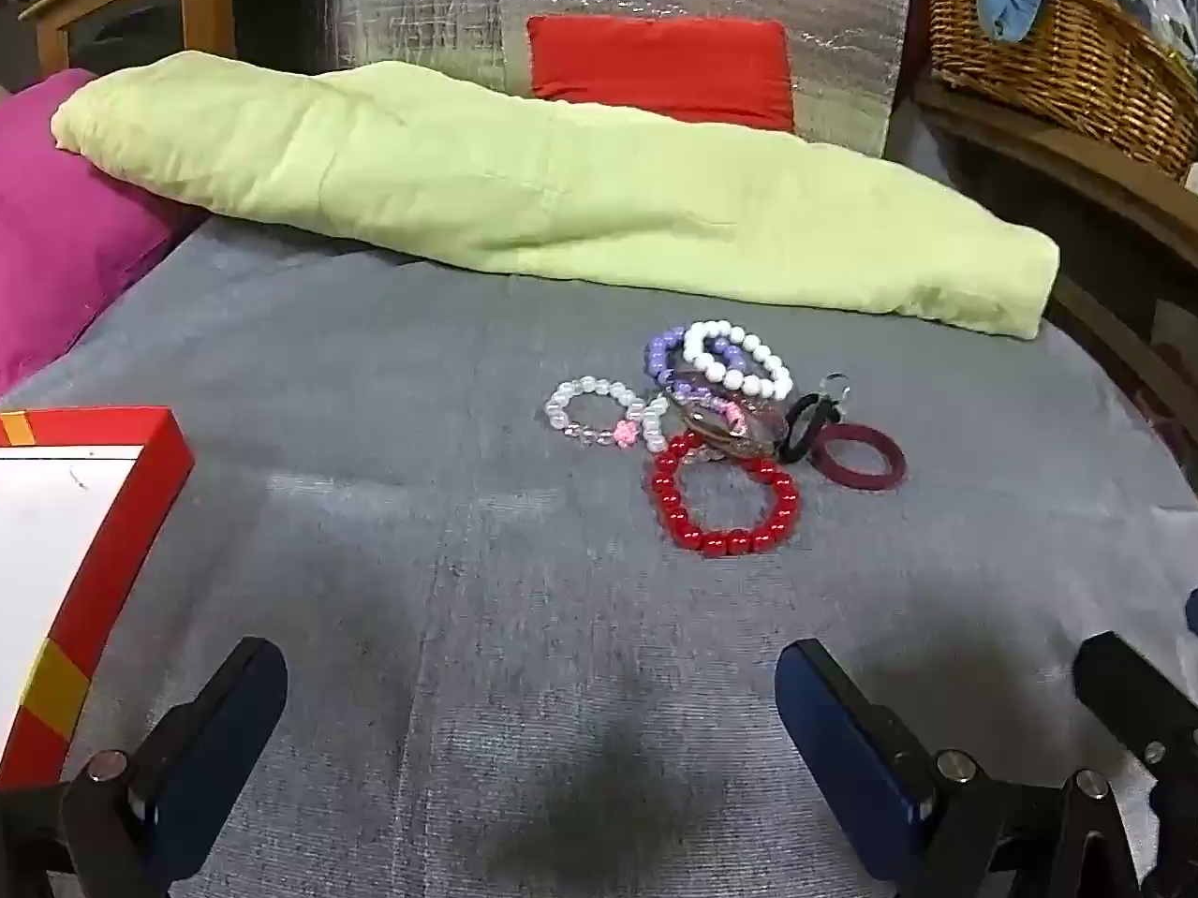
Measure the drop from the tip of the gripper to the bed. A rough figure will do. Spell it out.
Four centimetres.

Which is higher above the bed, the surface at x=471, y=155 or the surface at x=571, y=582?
The surface at x=471, y=155.

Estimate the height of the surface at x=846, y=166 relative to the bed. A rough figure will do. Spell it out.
Nine centimetres.

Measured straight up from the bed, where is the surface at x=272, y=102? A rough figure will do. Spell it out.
Fourteen centimetres.

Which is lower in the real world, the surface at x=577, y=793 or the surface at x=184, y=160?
The surface at x=577, y=793.

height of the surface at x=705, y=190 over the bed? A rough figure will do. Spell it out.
Six centimetres.

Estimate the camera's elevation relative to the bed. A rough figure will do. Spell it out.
Sixteen centimetres.

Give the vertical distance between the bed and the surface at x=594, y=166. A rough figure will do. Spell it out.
Seven centimetres.

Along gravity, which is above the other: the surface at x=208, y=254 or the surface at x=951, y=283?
The surface at x=951, y=283.

